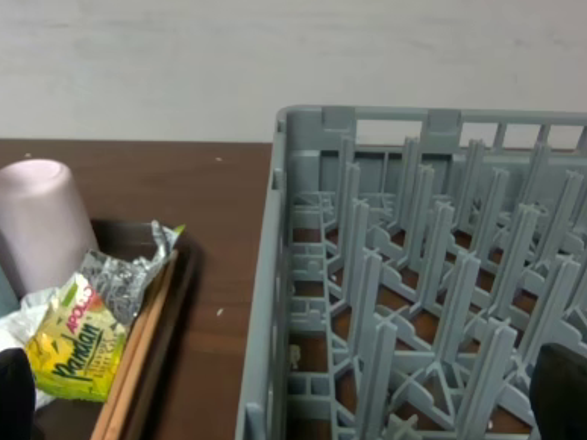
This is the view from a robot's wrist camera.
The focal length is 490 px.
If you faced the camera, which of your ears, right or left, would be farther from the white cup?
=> left
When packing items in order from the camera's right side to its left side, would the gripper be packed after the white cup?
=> no
